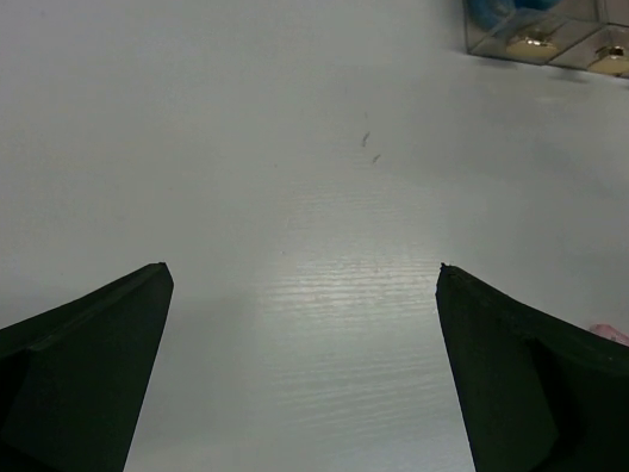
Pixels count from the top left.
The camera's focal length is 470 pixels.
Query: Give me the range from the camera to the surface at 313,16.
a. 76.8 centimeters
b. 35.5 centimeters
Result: b
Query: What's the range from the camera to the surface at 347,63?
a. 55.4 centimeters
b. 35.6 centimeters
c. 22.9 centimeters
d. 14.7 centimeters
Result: b
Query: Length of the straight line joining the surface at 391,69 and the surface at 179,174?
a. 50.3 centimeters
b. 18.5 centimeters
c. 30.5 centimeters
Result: b
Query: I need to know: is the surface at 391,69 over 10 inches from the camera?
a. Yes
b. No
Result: a
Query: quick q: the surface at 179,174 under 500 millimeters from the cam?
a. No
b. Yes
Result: b
